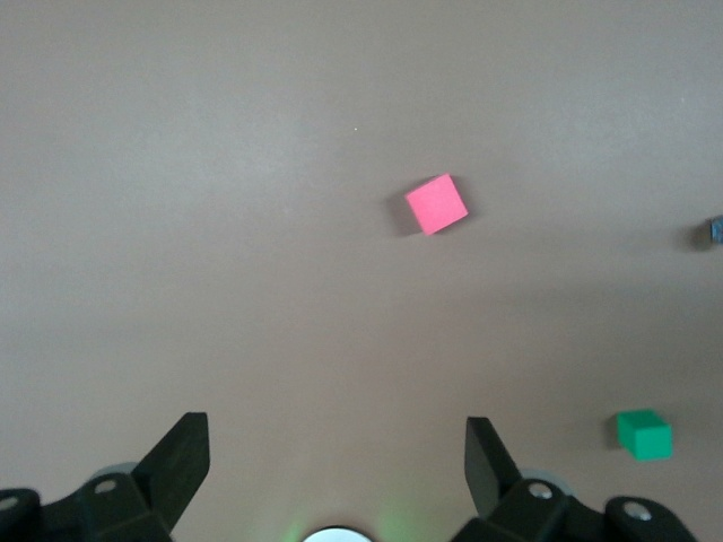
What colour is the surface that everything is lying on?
Greyish beige
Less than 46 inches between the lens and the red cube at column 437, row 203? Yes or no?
Yes
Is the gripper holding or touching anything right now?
No, the gripper is open and isn't holding anything.
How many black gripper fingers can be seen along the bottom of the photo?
There are two black gripper fingers.
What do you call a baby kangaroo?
A joey
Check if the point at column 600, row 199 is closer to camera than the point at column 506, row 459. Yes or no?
No
